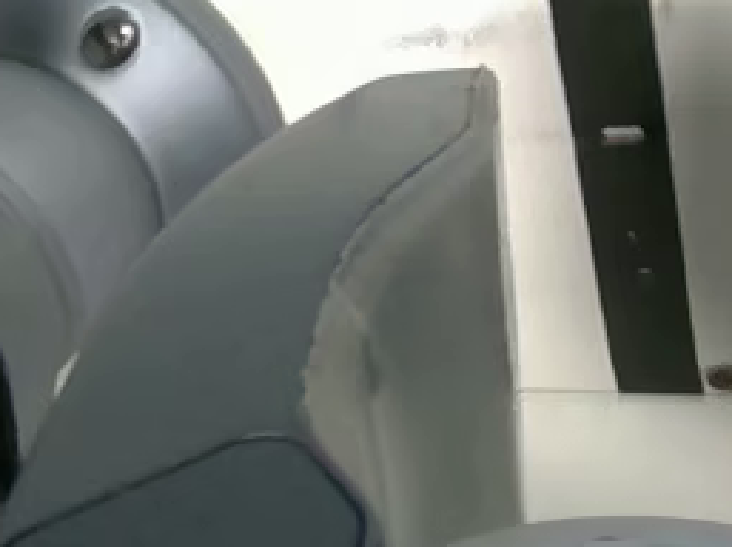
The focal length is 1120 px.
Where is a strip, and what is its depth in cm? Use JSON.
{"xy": [599, 41], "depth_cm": 22.0}
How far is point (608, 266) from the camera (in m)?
0.245
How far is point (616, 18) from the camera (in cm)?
21.6
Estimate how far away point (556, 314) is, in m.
0.255
